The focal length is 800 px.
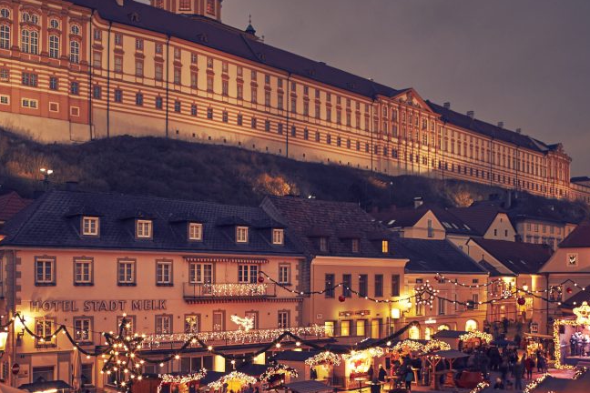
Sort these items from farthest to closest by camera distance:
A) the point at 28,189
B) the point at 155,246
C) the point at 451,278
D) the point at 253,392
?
the point at 28,189 → the point at 451,278 → the point at 155,246 → the point at 253,392

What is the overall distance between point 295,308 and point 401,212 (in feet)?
108

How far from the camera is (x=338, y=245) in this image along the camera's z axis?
51.1 meters

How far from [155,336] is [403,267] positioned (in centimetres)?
2164

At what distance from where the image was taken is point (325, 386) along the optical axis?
111 feet

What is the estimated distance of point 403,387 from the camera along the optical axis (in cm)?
3589

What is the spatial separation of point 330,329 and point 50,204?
1926 centimetres

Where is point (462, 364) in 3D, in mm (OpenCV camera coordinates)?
(9302, 9414, 46221)

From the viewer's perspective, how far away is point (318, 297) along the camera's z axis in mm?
48329

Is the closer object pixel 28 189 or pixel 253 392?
pixel 253 392

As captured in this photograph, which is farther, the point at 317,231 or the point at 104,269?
the point at 317,231

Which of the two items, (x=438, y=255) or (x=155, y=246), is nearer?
(x=155, y=246)

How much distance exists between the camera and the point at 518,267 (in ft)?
244

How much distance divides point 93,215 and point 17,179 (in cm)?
3972

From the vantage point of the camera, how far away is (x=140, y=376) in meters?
27.3

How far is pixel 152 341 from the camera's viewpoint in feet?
127

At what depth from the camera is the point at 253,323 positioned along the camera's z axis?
4424 centimetres

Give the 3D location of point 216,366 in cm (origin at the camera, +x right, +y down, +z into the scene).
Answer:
(-409, 879, 4119)

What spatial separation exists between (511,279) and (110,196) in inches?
1589

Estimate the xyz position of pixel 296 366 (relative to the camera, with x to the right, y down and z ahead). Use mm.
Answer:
(24, 7511, 35612)

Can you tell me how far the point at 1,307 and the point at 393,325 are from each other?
2789cm

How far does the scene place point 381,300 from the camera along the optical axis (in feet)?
170

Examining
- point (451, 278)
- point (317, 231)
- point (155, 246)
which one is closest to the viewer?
point (155, 246)
